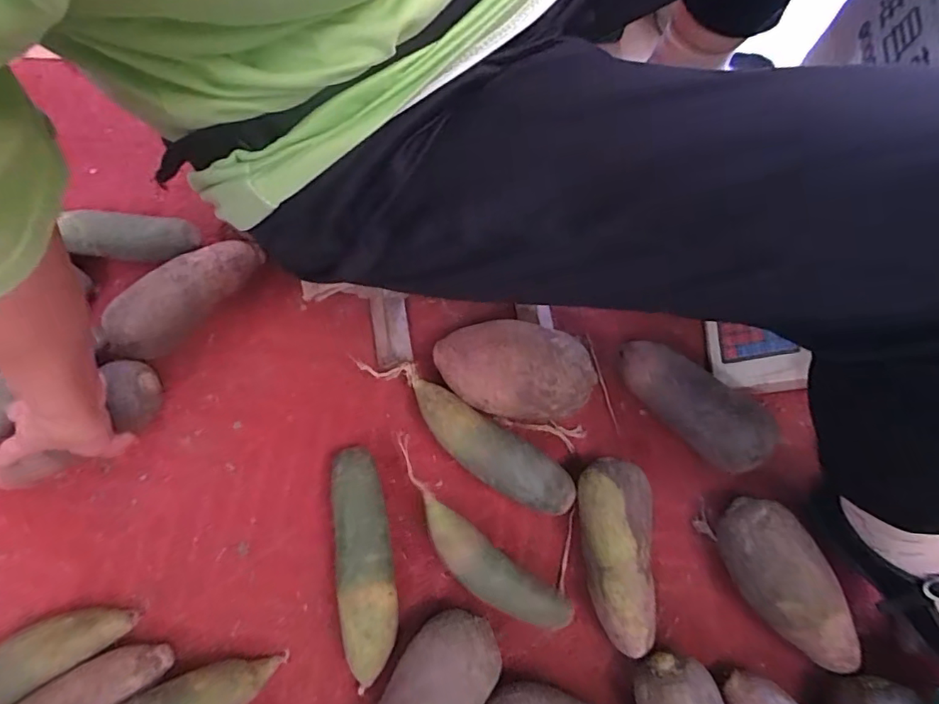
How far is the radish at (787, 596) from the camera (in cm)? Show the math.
Edge pixels: (734, 499), (850, 673)
True span ≈ 19.3 cm
Span in the image = √((850 − 734)² + (673 − 499)²) = 209 px
Focal length ≈ 530 px
Distance from the camera = focal length × true span / span in the image = 530 × 19.3 / 209 = 48.9 cm
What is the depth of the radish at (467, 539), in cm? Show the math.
Edge pixels: (398, 442), (574, 616)
True span ≈ 23.9 cm
Span in the image = √((574 − 398)² + (616 − 442)²) = 247 px
Distance from the camera = focal length × true span / span in the image = 530 × 23.9 / 247 = 51.3 cm
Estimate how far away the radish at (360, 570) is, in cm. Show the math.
Edge pixels: (346, 447), (371, 686)
True span ≈ 22.9 cm
Span in the image = √((371 − 346)² + (686 − 447)²) = 240 px
Distance from the camera = focal length × true span / span in the image = 530 × 22.9 / 240 = 50.6 cm
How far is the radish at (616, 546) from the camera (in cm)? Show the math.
Edge pixels: (612, 457), (620, 652)
True span ≈ 18.5 cm
Span in the image = √((620 − 612)² + (652 − 457)²) = 195 px
Distance from the camera = focal length × true span / span in the image = 530 × 18.5 / 195 = 50.3 cm
